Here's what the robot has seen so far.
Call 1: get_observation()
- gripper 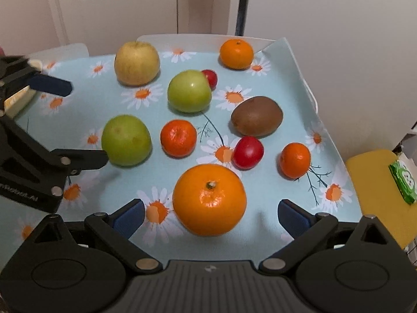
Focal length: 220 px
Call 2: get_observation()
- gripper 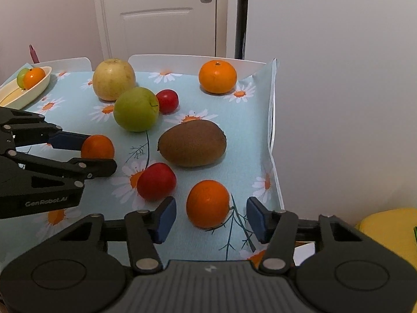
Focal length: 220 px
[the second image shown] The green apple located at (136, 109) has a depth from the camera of 22.9 cm.
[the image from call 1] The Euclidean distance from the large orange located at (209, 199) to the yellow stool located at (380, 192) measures 75.4 cm.
